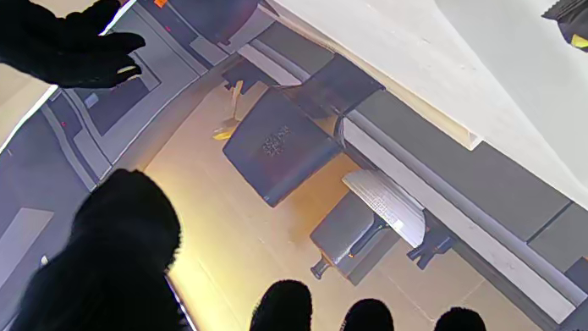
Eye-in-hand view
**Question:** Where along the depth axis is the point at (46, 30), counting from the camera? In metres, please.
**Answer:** Roughly 0.388 metres from the viewpoint.

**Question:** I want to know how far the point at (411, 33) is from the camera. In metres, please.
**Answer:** That's 0.471 metres.

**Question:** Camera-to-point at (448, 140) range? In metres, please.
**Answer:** Close to 0.597 metres.

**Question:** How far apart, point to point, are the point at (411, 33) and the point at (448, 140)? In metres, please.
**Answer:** I'd say 0.182 metres.

